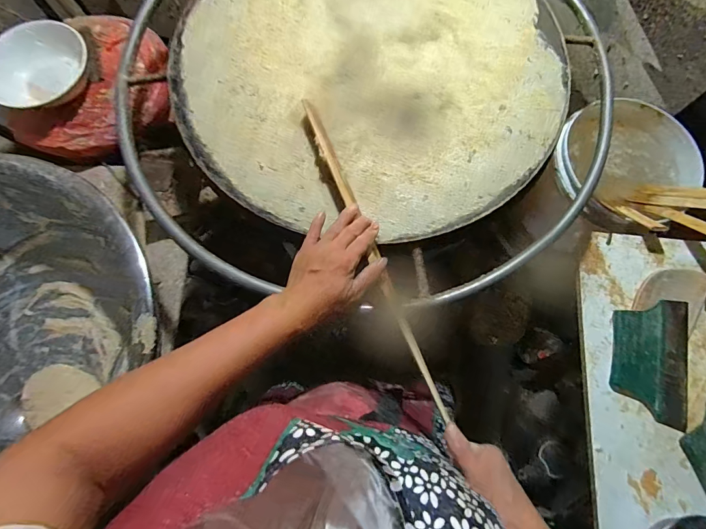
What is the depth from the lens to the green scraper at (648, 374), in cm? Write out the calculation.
Edge pixels: (664, 300), (664, 425)
Physical size across the line of sight ≈ 21.0 cm
Apparent size = 425 − 300 = 125 px
Focal length ≈ 380 px
Depth = focal length × physical size ÷ apparent size = 380 × 21.0 ÷ 125 = 63.8 cm
